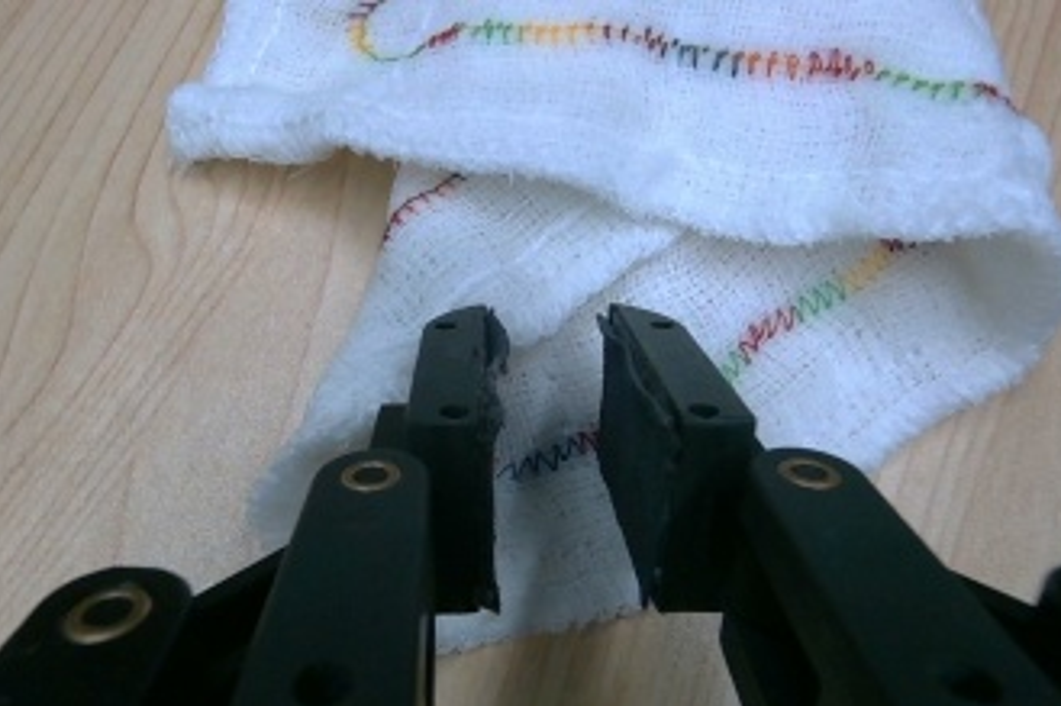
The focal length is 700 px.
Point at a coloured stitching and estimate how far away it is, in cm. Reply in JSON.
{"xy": [830, 66], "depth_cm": 11.0}
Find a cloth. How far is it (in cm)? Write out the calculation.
Position in the image: (759, 169)
Opposite edges: (357, 323), (1049, 170)
Size in the image = sqrt((1049 - 357)**2 + (323 - 170)**2) = 709 px
Physical size ~ 10.1 cm
Distance = focal length * physical size / size in the image = 700 * 10.1 / 709 = 10.0 cm
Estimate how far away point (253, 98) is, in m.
0.122
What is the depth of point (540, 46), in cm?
10.7
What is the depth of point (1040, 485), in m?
0.108
